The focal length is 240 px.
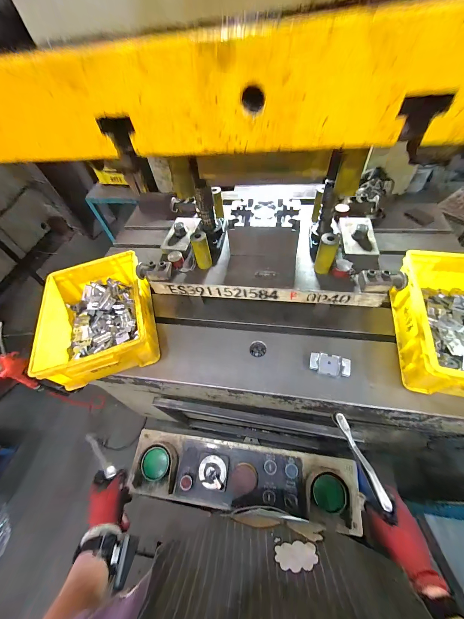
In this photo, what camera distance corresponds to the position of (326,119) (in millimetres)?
228

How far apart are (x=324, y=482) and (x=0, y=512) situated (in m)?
1.834

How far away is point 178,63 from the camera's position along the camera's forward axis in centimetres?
21.2

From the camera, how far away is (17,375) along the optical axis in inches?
26.71

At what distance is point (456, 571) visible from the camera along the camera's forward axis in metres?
0.947

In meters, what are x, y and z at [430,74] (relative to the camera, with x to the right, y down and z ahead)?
(0.161, -0.191, 0.195)

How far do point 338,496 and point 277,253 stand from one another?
586mm

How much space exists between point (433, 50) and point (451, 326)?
591mm

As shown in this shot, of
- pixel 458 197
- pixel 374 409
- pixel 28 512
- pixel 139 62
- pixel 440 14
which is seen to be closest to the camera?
pixel 440 14

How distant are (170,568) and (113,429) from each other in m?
1.490

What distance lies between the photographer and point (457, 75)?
0.631ft

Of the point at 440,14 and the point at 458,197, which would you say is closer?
the point at 440,14

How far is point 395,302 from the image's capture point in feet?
2.192

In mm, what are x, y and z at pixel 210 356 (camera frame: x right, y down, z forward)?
(-59, 130, 653)

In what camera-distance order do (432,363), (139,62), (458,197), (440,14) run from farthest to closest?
1. (458,197)
2. (432,363)
3. (139,62)
4. (440,14)

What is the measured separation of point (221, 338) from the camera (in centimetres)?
66.5

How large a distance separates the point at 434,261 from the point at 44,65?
0.806 m

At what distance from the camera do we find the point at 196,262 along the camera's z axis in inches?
25.57

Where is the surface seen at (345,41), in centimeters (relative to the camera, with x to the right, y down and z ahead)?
(8.8, -20.8, 18.6)

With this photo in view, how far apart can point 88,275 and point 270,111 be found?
73.0 cm

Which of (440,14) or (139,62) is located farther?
(139,62)

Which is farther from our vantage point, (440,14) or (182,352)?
(182,352)

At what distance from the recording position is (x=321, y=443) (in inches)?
45.39
